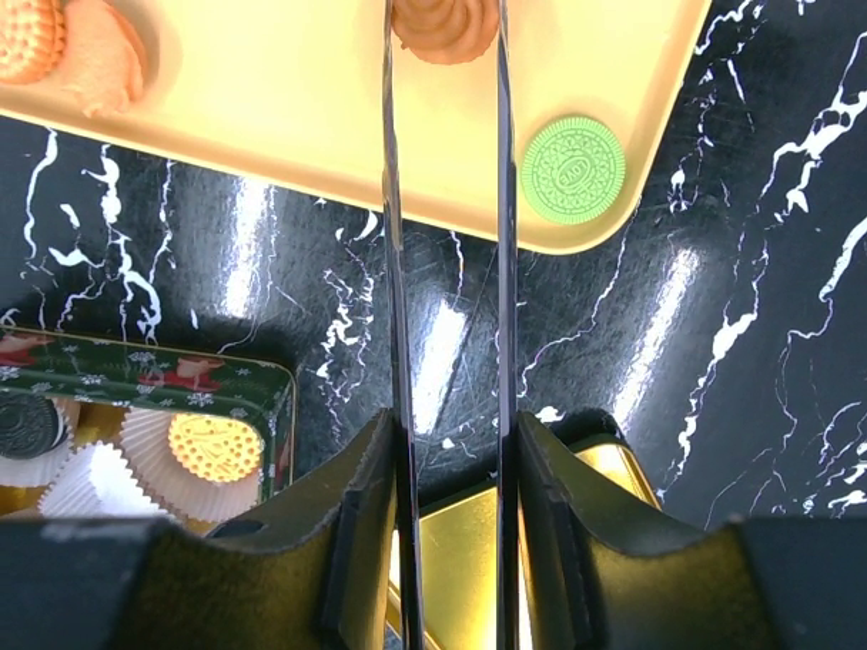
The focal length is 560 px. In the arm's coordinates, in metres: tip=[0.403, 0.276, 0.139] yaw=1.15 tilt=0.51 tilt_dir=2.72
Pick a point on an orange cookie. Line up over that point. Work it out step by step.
Orange cookie: at (33, 32)
Spot straight below the gripper: (457, 295)
Offset right in the picture ≈ -0.155 m
Offset up in the picture ≈ 0.109 m
Picture right, in the arm's axes = (cos(yaw), sin(yaw)) = (cos(1.15), sin(1.15)) = (0.408, 0.913)
Picture up, in the arm's axes = (-sin(yaw), cos(yaw)) = (-0.913, 0.408)
Move = offset right × picture right + offset up × picture up = -0.155 × (0.408, 0.913) + 0.109 × (-0.913, 0.408) = (-0.163, -0.097) m
New position = tip + move = (0.403, 0.276) + (-0.163, -0.097) = (0.240, 0.179) m
Distance to move = √((-0.163)² + (-0.097)²) = 0.190 m
Lined up before the move (within 0.02 m)? 0.190 ≥ 0.02, so no
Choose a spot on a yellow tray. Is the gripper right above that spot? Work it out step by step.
Yellow tray: at (264, 89)
Spot straight below the gripper: (457, 295)
Offset right in the picture ≈ -0.079 m
Offset up in the picture ≈ 0.091 m
Picture right, in the arm's axes = (cos(yaw), sin(yaw)) = (cos(1.15), sin(1.15)) = (0.408, 0.913)
Picture up, in the arm's axes = (-sin(yaw), cos(yaw)) = (-0.913, 0.408)
Move = offset right × picture right + offset up × picture up = -0.079 × (0.408, 0.913) + 0.091 × (-0.913, 0.408) = (-0.115, -0.035) m
New position = tip + move = (0.403, 0.276) + (-0.115, -0.035) = (0.288, 0.241) m
Distance to move = √((-0.115)² + (-0.035)²) = 0.120 m
Lined up (within 0.02 m)? 0.120 ≥ 0.02, so no
